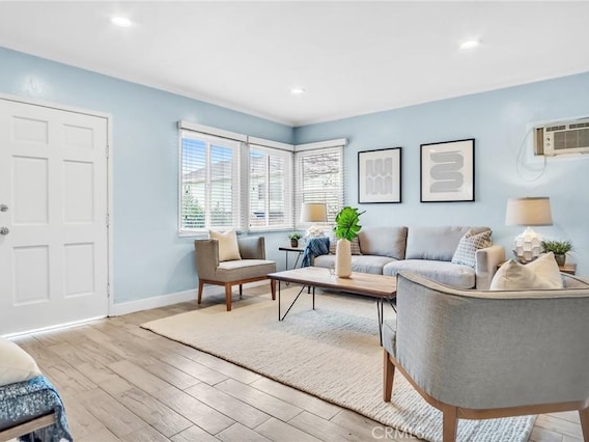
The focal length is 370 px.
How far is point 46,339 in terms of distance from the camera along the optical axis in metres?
3.09

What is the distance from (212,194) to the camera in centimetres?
477

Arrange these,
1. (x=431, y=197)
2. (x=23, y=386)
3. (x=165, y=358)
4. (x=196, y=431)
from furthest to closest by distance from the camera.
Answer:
(x=431, y=197) → (x=165, y=358) → (x=196, y=431) → (x=23, y=386)

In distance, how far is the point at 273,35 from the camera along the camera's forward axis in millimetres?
3007

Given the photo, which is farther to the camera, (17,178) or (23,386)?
(17,178)

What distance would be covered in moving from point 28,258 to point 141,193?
1215mm

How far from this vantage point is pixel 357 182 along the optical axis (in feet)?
17.7

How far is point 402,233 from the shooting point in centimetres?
479

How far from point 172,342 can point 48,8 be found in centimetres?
266

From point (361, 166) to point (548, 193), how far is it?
89.9 inches

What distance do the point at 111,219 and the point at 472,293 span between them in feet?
11.5

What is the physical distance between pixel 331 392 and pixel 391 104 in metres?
3.99

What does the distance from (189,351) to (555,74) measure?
14.6 feet

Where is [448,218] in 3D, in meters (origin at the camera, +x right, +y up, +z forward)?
(1.92, 0.03, 4.58)

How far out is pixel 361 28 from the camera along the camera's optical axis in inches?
114

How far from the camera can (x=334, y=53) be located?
336 centimetres

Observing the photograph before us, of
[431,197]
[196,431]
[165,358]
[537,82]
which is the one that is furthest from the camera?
[431,197]

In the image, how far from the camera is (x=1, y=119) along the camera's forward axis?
3.05 metres

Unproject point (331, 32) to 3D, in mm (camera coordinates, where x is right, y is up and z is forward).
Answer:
(298, 1524, 2962)

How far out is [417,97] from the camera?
4.64 m

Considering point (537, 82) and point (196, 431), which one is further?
point (537, 82)

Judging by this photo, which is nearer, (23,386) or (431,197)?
(23,386)

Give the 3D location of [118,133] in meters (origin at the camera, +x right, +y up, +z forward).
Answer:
(-1.84, 0.92, 3.81)
